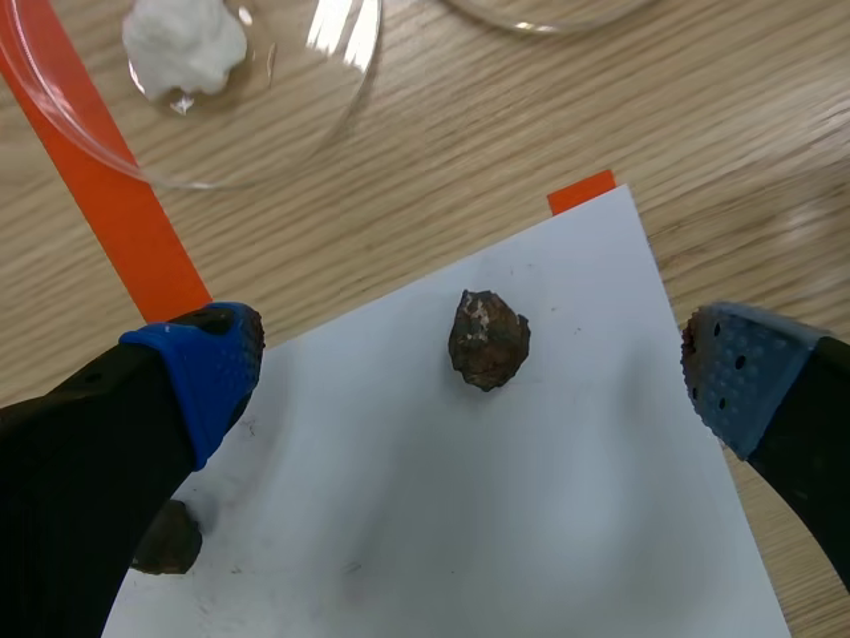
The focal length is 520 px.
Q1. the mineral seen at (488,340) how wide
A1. 2.2 centimetres

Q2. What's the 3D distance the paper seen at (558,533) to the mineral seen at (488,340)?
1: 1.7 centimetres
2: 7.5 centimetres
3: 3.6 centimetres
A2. 2

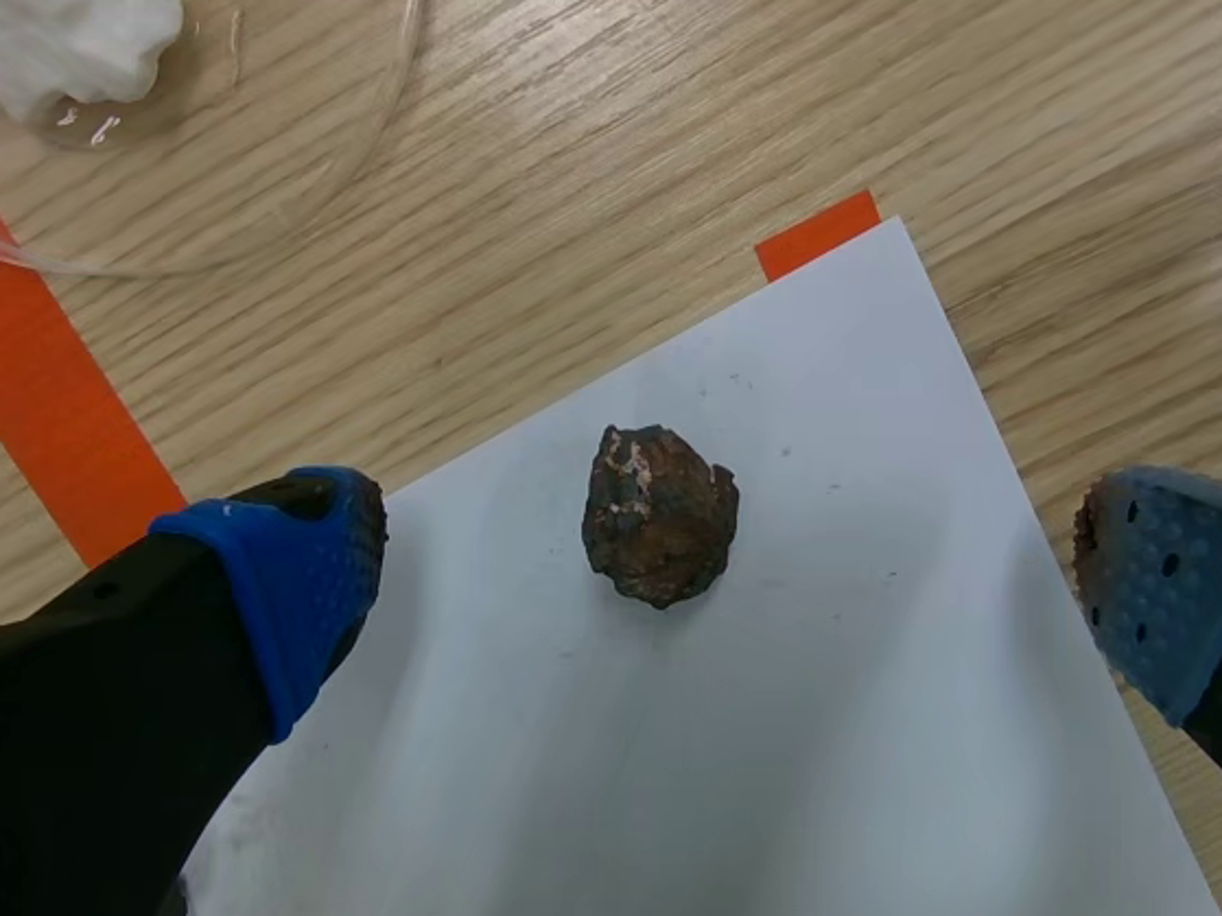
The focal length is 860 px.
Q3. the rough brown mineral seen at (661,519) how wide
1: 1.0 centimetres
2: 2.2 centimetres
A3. 2

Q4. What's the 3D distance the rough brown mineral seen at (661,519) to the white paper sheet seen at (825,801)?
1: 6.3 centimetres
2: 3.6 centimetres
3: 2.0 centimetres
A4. 1

